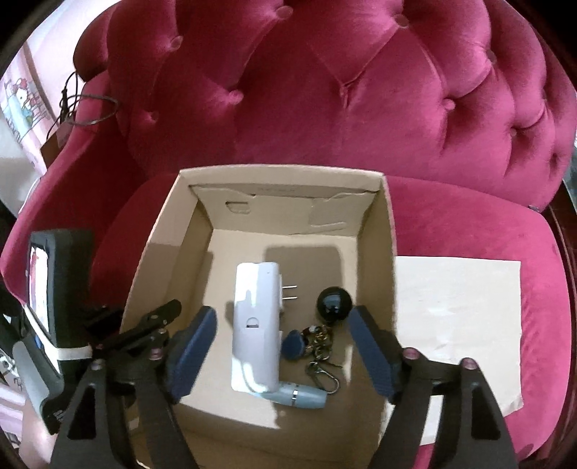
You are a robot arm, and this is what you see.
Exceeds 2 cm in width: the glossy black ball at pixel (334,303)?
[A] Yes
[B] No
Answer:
A
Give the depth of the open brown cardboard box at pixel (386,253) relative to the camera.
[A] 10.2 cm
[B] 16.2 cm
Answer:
B
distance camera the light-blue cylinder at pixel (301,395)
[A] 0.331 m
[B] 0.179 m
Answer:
B
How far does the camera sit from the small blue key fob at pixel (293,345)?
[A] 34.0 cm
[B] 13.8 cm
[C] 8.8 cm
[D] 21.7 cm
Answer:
D
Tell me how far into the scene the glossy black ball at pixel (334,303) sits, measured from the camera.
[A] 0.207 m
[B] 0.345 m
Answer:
A
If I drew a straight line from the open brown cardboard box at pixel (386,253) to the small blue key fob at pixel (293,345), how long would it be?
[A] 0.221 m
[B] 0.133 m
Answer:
B
